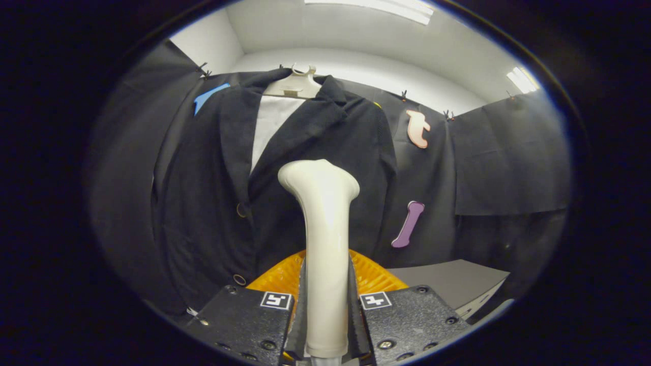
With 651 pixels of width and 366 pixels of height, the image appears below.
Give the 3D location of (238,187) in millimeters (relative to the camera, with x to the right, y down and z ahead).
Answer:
(-116, 4, 185)

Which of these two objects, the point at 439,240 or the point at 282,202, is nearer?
the point at 282,202

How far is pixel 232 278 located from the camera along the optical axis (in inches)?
6.29

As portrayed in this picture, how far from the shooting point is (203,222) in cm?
17.4

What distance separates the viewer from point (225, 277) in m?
0.157

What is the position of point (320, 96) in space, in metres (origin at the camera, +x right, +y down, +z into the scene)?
(-0.018, -0.183, 0.252)

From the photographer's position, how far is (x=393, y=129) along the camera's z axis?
2.676 ft

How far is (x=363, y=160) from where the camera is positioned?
0.247 metres

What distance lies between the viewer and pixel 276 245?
0.609ft

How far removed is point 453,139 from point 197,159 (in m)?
1.289

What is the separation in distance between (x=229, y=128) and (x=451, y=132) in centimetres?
125.1

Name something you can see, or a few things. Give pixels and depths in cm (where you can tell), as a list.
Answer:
- orange basket (374, 277)
- cream plastic garment steamer (321, 223): 12.0 cm
- dark hanging jacket (213, 193): 18.9 cm

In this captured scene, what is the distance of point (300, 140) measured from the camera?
0.712 feet

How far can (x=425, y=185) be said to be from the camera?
83.0 cm

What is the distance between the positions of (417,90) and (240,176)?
1.353 meters

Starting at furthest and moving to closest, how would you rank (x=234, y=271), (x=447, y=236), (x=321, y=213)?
(x=447, y=236)
(x=234, y=271)
(x=321, y=213)

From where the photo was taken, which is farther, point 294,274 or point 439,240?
point 439,240

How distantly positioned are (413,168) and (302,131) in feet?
2.542
